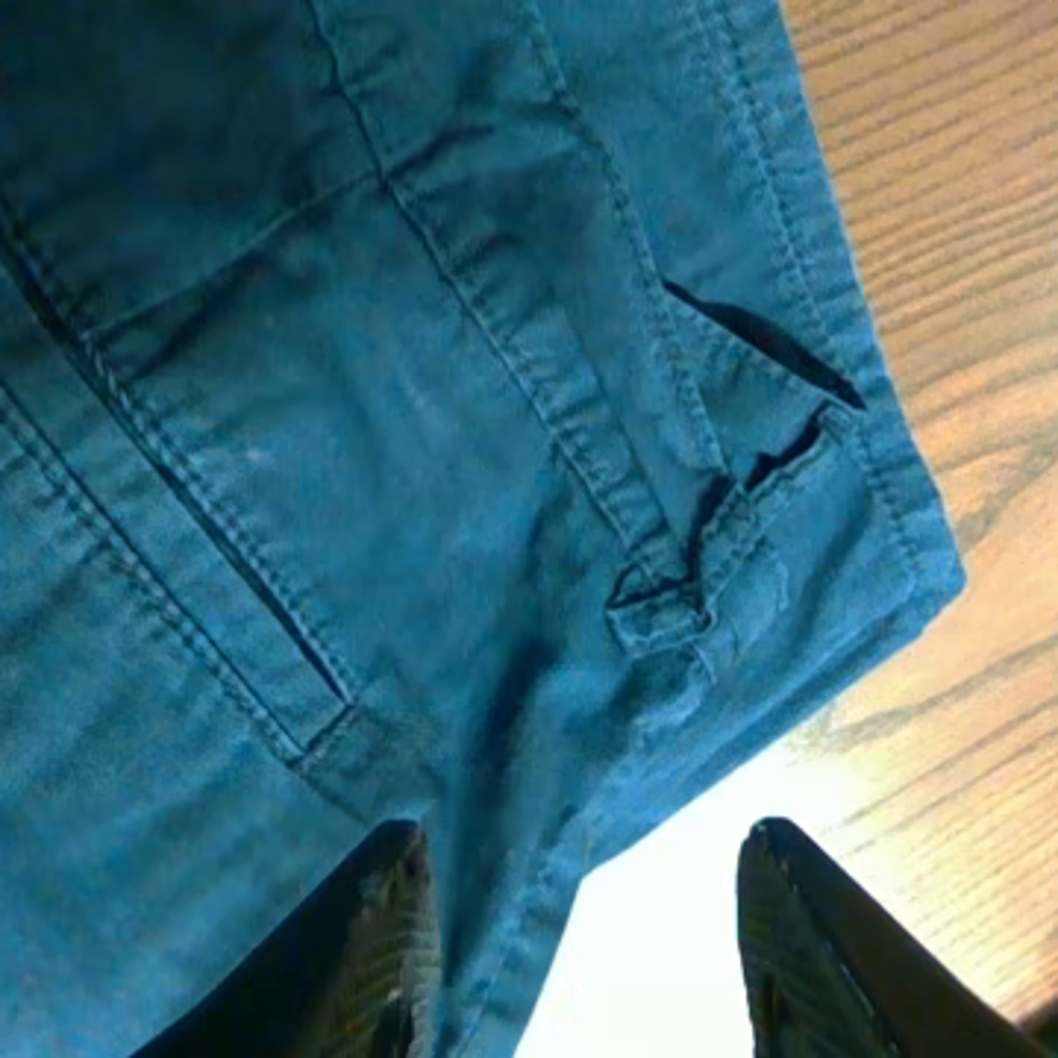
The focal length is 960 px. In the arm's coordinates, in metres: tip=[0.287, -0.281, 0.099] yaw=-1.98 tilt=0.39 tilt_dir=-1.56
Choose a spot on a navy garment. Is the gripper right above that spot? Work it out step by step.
Navy garment: at (283, 474)
Spot straight below the gripper: (393, 543)
Offset right in the image: about -0.021 m
Offset up in the image: about 0.016 m
Image right, in the arm's axes = (cos(yaw), sin(yaw)) = (cos(-1.98), sin(-1.98)) = (-0.398, -0.917)
Image up, in the arm's axes = (-sin(yaw), cos(yaw)) = (0.917, -0.398)
Move = offset right * image right + offset up * image up = -0.021 * (-0.398, -0.917) + 0.016 * (0.917, -0.398) = (0.023, 0.013) m
Goal = tip + move = (0.287, -0.281) + (0.023, 0.013) = (0.310, -0.268) m
Length of the move = sqrt(0.023^2 + 0.013^2) = 0.026 m
Lined up (within 0.02 m)? 0.026 >= 0.02, so no
